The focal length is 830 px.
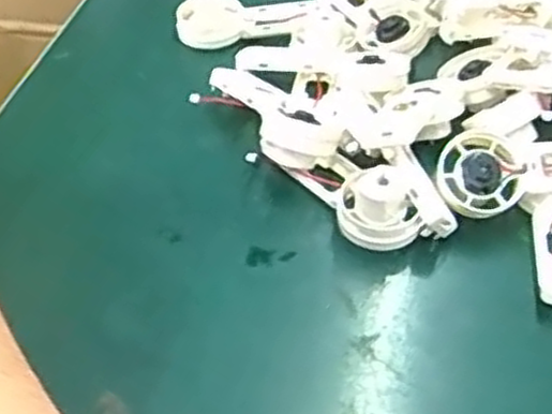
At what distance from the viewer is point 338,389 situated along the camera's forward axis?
32.7 cm

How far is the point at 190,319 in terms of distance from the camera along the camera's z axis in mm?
351

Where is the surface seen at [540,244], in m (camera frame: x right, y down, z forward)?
(0.122, 0.017, 0.385)

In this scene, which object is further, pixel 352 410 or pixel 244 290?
pixel 244 290

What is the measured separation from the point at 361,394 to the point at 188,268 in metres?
0.096

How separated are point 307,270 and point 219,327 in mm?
50

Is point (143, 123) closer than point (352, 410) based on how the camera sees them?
No

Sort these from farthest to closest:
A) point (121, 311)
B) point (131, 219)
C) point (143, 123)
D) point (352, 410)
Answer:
point (143, 123) → point (131, 219) → point (121, 311) → point (352, 410)

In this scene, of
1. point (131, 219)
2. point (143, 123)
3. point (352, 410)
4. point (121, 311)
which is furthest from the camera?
point (143, 123)

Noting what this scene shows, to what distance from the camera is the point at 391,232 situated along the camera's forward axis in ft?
1.225

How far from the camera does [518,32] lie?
402 millimetres

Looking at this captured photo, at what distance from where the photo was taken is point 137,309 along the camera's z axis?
0.354 metres

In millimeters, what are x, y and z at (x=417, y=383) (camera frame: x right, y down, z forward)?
(56, 70, 330)

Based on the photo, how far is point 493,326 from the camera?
1.155ft

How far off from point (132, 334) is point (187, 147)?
11.9cm

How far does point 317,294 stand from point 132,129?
0.145 meters

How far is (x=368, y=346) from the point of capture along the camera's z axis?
0.341 m

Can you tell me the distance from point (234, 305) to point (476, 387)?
4.12 inches

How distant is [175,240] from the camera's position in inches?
14.87

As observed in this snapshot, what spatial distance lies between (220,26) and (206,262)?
0.179m

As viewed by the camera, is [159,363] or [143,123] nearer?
[159,363]

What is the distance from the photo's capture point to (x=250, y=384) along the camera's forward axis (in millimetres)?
329

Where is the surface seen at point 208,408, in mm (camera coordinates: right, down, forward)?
(-26, 77, 321)
